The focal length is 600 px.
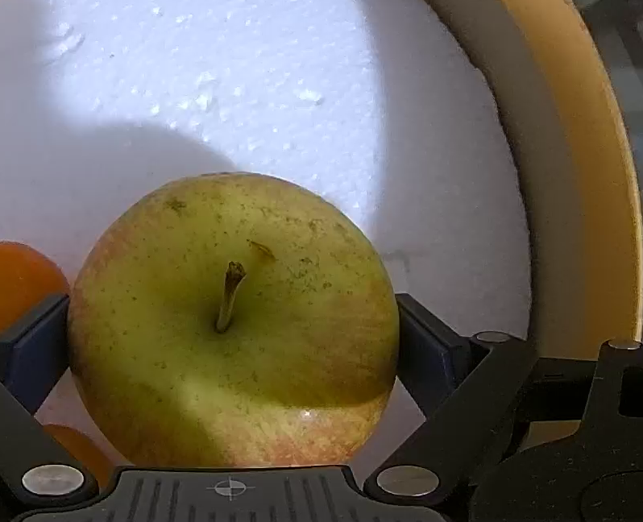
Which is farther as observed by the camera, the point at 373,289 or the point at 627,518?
the point at 373,289

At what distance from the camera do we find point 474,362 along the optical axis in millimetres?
104

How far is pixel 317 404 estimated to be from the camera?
0.359 feet

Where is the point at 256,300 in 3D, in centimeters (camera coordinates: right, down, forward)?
(-1.2, 0.7, 11.1)

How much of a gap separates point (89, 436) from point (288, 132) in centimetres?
11.9

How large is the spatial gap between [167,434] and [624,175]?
116 mm

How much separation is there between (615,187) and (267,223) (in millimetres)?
86

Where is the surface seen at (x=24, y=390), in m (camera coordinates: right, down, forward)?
(-0.054, 0.026, 0.101)

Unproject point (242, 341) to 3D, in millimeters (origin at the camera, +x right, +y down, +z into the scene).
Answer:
(-14, 15, 109)

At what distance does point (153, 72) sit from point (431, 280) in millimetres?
125

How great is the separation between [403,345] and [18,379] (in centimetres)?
7.5

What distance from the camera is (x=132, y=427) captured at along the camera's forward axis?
0.356 ft

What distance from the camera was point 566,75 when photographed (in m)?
0.151

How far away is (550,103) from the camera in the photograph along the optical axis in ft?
0.539

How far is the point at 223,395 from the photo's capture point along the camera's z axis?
106 millimetres

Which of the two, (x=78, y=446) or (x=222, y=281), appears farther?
(x=78, y=446)

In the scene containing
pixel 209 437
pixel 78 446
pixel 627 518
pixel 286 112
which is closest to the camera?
pixel 627 518

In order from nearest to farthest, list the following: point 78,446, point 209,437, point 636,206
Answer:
point 209,437 < point 636,206 < point 78,446

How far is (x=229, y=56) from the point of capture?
21.0 centimetres

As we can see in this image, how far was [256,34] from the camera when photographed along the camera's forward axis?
21.2 cm

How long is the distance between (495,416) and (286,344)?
4.5 cm

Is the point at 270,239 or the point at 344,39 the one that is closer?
the point at 270,239

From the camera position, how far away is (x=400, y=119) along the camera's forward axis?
0.204 meters
